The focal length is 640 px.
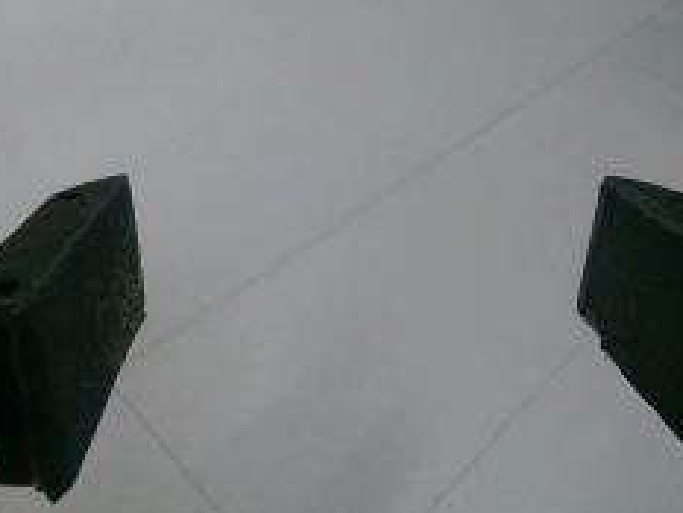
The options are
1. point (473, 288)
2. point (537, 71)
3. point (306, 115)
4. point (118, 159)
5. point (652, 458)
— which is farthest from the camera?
point (537, 71)

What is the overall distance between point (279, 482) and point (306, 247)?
87 millimetres

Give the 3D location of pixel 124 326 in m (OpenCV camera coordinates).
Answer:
(-0.036, 0.012, 0.103)

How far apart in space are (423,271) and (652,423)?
0.088 m

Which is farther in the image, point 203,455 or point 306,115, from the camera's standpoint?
point 306,115

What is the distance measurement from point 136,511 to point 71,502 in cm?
1.7

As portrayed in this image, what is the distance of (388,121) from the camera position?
285mm

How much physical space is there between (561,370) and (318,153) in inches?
5.01

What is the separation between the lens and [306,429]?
183 mm

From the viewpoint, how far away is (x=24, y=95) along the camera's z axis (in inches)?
10.55

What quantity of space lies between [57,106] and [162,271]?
103mm

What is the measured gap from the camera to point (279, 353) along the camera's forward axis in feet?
0.655

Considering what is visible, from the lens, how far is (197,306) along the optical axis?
0.207 meters

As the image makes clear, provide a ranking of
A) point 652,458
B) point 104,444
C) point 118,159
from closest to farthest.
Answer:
point 104,444, point 652,458, point 118,159

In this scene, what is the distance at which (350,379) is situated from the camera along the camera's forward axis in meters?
0.197

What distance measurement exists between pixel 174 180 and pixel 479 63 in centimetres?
17.1

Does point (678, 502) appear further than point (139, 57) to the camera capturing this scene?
No

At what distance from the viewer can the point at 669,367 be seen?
0.301 ft

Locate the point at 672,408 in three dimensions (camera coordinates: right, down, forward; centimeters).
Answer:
(4.7, 2.2, 9.1)

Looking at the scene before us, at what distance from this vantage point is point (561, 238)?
0.251 m

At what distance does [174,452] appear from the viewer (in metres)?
0.173

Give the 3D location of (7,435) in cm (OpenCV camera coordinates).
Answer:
(-4.1, 2.2, 7.6)

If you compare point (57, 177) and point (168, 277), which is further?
point (57, 177)
